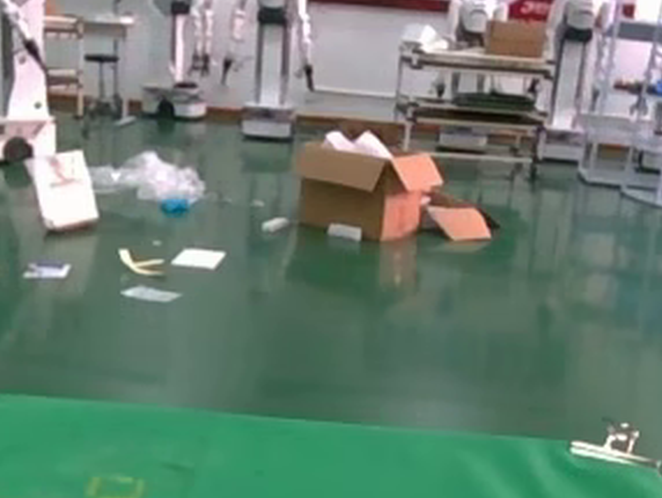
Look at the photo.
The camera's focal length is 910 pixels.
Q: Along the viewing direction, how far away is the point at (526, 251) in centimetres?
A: 468 cm
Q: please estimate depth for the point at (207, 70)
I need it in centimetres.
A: 770 cm
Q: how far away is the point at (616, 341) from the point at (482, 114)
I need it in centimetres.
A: 316 cm
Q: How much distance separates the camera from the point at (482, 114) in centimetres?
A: 640 cm
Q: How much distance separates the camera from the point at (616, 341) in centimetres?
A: 352 cm
